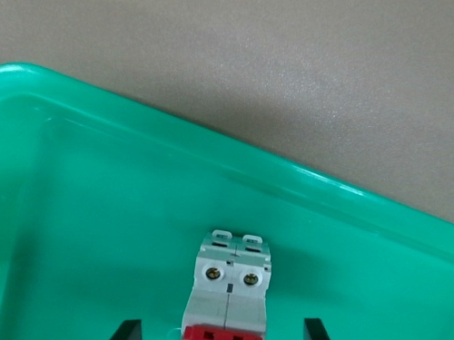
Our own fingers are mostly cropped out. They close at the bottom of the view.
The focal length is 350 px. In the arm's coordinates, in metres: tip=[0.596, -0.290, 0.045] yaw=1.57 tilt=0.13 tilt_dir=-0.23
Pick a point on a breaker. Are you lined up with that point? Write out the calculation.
Breaker: at (223, 317)
Going straight down, the gripper lands at: (222, 331)
Gap right in the image ≈ 0.003 m
Gap up in the image ≈ 0.016 m
Image right, in the arm's axes = (cos(yaw), sin(yaw)) = (cos(1.57), sin(1.57)) = (0.001, 1.000)
Image up, in the arm's axes = (-sin(yaw), cos(yaw)) = (-1.000, 0.001)
Move = gap right × image right + gap up × image up = 0.003 × (0.001, 1.000) + 0.016 × (-1.000, 0.001) = (-0.016, 0.003) m
New position = tip + move = (0.596, -0.290) + (-0.016, 0.003) = (0.580, -0.287) m
Length of the move = √((-0.016)² + 0.003²) = 0.016 m
Lined up (within 0.02 m)? 0.016 < 0.02, so yes
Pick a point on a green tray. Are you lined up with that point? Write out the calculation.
Green tray: at (91, 193)
Going straight down, the gripper lands at: (222, 331)
Gap right in the image ≈ -0.077 m
Gap up in the image ≈ 0.056 m
Image right, in the arm's axes = (cos(yaw), sin(yaw)) = (cos(1.57), sin(1.57)) = (0.001, 1.000)
Image up, in the arm's axes = (-sin(yaw), cos(yaw)) = (-1.000, 0.001)
Move = gap right × image right + gap up × image up = -0.077 × (0.001, 1.000) + 0.056 × (-1.000, 0.001) = (-0.056, -0.077) m
New position = tip + move = (0.596, -0.290) + (-0.056, -0.077) = (0.540, -0.367) m
Length of the move = √((-0.056)² + (-0.077)²) = 0.095 m
Lined up (within 0.02 m)? 0.095 ≥ 0.02, so no
